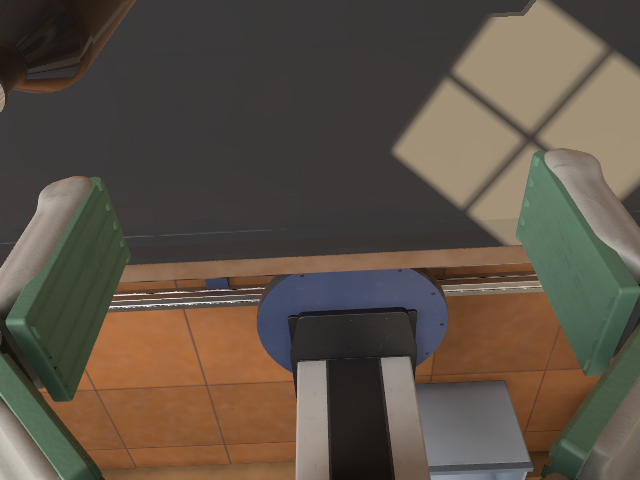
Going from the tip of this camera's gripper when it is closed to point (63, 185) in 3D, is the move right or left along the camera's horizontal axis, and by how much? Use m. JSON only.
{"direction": "left", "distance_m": 0.056}

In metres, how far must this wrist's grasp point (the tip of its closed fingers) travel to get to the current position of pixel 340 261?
0.732

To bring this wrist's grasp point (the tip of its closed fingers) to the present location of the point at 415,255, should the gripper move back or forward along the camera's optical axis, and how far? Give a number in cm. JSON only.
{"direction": "forward", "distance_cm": 72.5}

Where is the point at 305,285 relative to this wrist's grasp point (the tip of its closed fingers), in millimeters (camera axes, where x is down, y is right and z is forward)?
(105, -30, 1065)

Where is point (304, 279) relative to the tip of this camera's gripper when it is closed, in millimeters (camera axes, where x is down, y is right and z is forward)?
(91, -32, 1054)

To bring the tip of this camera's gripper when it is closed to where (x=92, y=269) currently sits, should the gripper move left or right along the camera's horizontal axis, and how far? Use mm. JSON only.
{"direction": "left", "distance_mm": 48}

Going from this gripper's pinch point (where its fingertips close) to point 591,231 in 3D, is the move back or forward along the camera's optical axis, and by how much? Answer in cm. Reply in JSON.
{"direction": "back", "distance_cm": 3.1}

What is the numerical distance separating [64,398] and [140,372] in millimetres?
1784

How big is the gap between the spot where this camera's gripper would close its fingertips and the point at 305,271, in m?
0.745

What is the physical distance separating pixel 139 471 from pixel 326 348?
124.9 cm

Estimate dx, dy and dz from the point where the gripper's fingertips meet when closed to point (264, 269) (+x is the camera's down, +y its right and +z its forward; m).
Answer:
(0.054, -0.085, 0.739)

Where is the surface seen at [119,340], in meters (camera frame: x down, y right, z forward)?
(0.296, -0.591, 1.675)

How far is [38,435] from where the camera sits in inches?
3.11

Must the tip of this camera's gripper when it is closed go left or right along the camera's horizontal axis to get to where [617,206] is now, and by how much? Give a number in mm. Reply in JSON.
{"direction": "right", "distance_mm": 58}

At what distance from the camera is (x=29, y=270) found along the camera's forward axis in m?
0.104

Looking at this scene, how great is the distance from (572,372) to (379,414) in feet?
2.952

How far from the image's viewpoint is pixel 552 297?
0.120 metres

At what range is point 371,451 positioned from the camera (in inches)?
45.45

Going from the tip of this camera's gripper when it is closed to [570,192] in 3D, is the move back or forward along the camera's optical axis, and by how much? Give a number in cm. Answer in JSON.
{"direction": "back", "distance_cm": 2.2}

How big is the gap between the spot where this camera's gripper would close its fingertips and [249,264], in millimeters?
741
